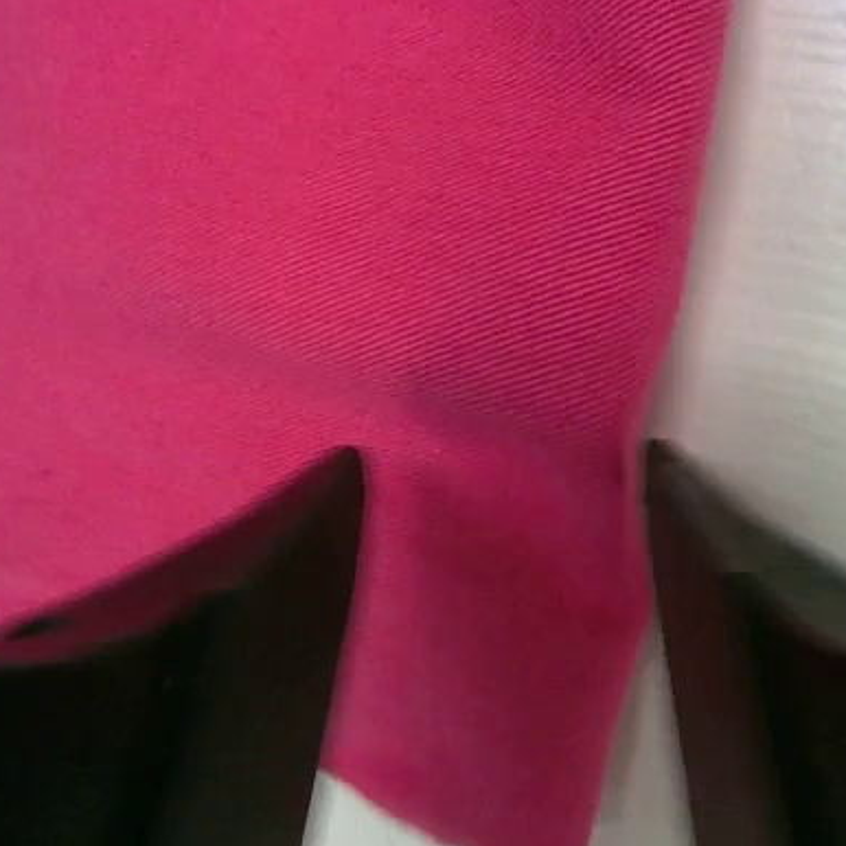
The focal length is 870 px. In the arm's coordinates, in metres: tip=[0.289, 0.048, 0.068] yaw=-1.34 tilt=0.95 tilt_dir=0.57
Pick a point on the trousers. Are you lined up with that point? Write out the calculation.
Trousers: at (270, 126)
Where the gripper would land if it went straight down: (586, 441)
Error right in the image: about -0.075 m
Error up in the image: about 0.073 m
Image right, in the arm's axes = (cos(yaw), sin(yaw)) = (cos(-1.34), sin(-1.34)) = (0.229, -0.973)
Image up, in the arm's axes = (-sin(yaw), cos(yaw)) = (0.973, 0.229)
Move = error right * image right + error up * image up = -0.075 * (0.229, -0.973) + 0.073 * (0.973, 0.229) = (0.054, 0.090) m
Target = tip + move = (0.289, 0.048) + (0.054, 0.090) = (0.343, 0.138) m
Length of the move = sqrt(0.054^2 + 0.090^2) = 0.105 m
Lined up (within 0.02 m)? 0.105 >= 0.02, so no
